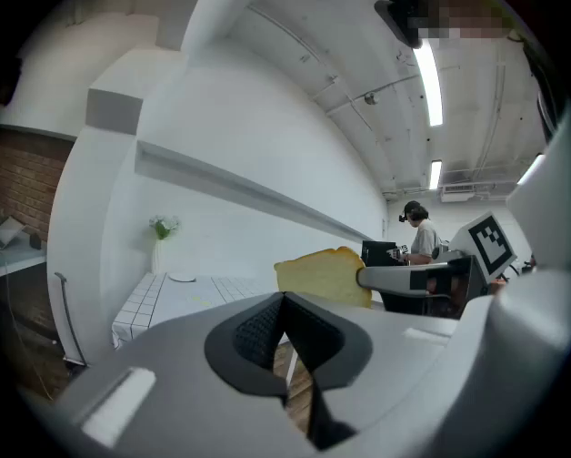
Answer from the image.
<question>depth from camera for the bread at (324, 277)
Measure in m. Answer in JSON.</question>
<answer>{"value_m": 0.17}</answer>
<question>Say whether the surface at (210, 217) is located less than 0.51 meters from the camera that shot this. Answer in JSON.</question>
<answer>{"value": false}</answer>
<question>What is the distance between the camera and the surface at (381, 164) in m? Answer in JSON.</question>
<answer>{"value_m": 2.53}</answer>
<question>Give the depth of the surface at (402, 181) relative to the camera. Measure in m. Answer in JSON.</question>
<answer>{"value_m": 2.85}</answer>
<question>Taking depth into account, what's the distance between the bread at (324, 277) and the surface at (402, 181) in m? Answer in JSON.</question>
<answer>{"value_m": 4.23}</answer>
